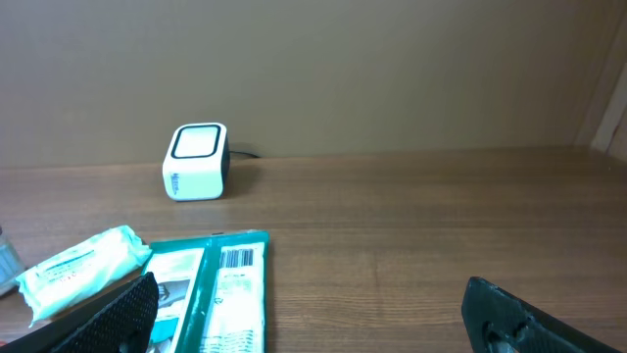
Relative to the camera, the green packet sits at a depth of 33 cm.
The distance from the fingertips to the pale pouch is 34 cm.
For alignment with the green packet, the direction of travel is left.
